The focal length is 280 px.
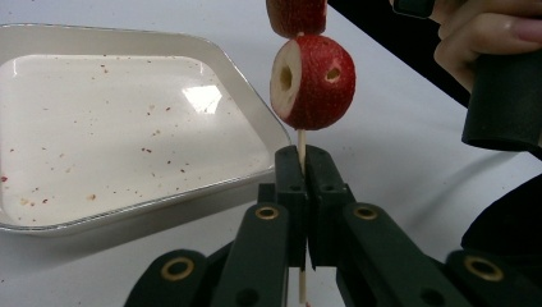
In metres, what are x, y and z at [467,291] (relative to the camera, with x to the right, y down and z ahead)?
(0.037, 0.026, 0.052)

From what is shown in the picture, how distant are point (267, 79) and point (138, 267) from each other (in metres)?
0.191

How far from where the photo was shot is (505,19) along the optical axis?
0.351 ft

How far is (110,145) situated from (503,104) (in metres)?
0.183

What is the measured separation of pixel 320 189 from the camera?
76mm

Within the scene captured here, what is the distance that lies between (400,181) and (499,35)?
0.428ft

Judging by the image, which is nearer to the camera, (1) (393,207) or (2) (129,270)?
(2) (129,270)

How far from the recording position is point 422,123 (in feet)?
0.995

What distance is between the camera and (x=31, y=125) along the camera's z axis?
0.467 feet

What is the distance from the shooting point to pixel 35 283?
102 millimetres

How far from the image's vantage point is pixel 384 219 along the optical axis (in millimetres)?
66

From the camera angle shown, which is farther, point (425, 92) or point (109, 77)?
point (425, 92)

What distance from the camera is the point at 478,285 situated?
0.169ft

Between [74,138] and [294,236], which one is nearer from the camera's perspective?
[294,236]

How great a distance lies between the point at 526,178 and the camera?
0.288 meters

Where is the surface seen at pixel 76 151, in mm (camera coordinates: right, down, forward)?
(-100, -1, 140)

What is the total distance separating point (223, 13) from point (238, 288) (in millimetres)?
346
